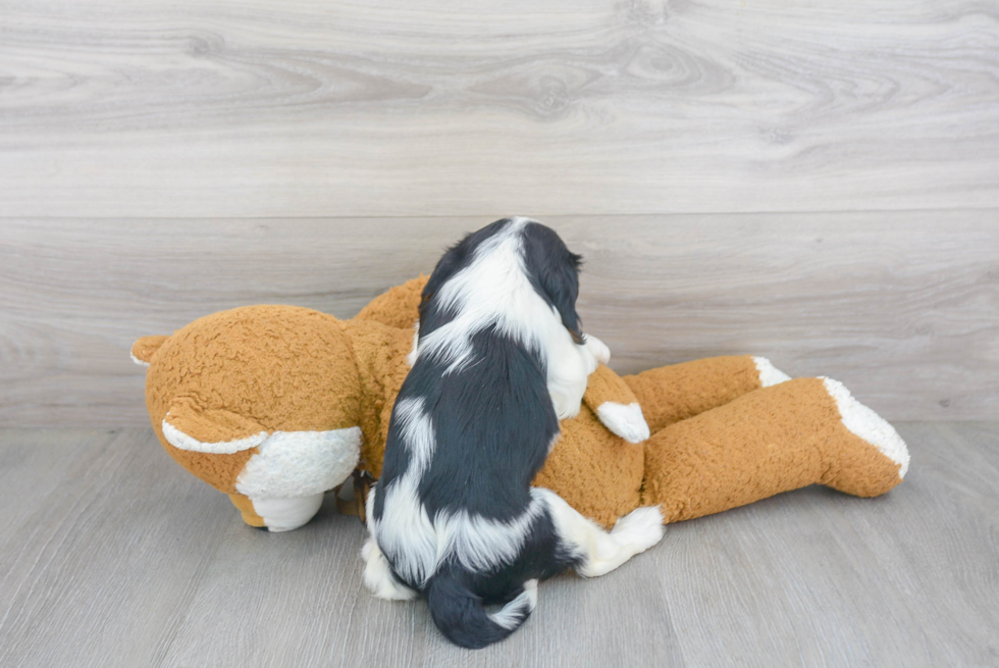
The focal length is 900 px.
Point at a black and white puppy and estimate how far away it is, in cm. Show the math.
Position in the image: (490, 442)
Endpoints: (469, 647), (515, 218)
Size in pixels = √((515 − 469)² + (647 − 218)²) = 431 px
Physical size ≈ 29.4 cm
Distance = focal length × physical size / size in pixels = 900 × 29.4 / 431 = 61.4 cm
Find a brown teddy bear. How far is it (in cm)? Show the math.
Position in the image: (603, 460)
Endpoints: (151, 393), (903, 454)
Size in pixels = √((903 − 151)² + (454 − 393)²) = 754 px
Physical size ≈ 58.4 cm
Distance = focal length × physical size / size in pixels = 900 × 58.4 / 754 = 69.7 cm
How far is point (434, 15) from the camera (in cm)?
75.5
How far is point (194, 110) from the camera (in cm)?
78.1
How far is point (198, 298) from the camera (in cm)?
84.0
